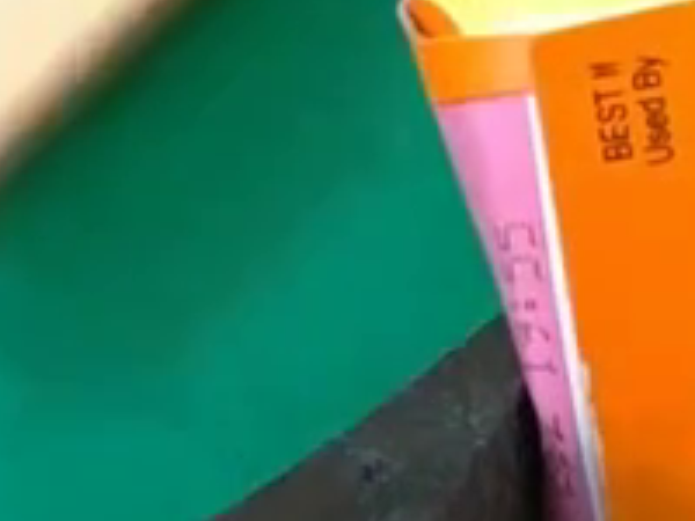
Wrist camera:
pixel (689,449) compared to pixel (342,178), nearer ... Pixel (689,449).
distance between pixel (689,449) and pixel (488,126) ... 26 millimeters.
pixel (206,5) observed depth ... 305 millimeters.
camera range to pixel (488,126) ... 78 millimeters.
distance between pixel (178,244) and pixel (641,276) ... 241 millimeters.
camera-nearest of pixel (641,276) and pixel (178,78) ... Pixel (641,276).
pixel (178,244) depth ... 309 millimeters.
